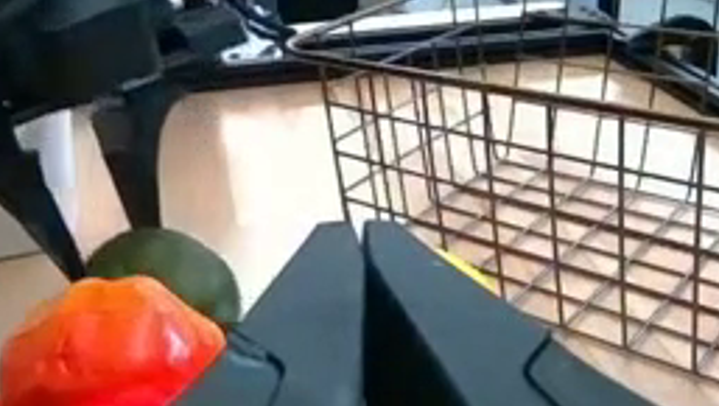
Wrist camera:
<question>Which is more close to camera, point x=471, y=49 or point x=460, y=331? Tell me briefly.</question>
<answer>point x=460, y=331</answer>
<question>Which object lies further away from the lens, point x=233, y=43 or point x=247, y=359? Answer in a sentence.</question>
<answer>Point x=233, y=43 sits farther back.</answer>
<question>Point x=18, y=54 is how far from the camera? Tell me briefly.</question>
<answer>Roughly 0.323 m.</answer>
